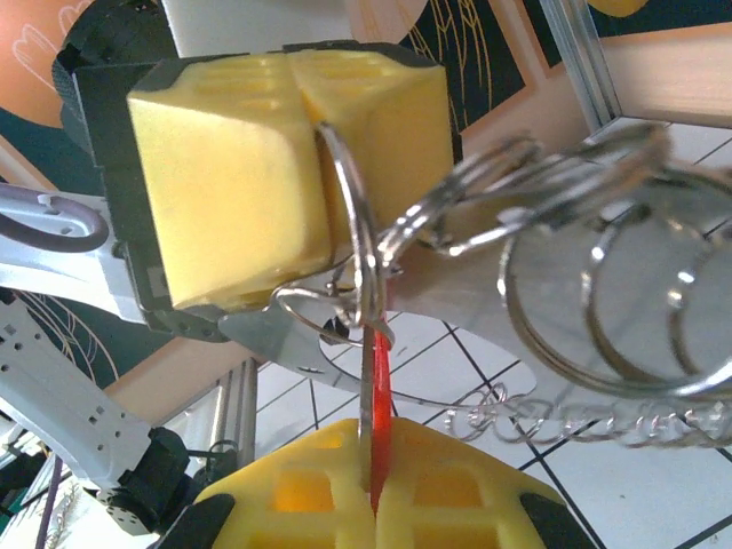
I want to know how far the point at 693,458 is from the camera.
Roughly 30 cm.
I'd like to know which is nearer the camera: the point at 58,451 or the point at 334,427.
The point at 334,427, I think.
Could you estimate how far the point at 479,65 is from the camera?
The camera is 68 cm from the point at 479,65.
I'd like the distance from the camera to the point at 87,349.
About 74 cm.
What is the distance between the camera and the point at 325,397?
Around 59 cm.
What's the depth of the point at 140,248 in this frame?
The point at 140,248 sits about 12 cm away.
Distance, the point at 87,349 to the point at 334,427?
80 cm or so.
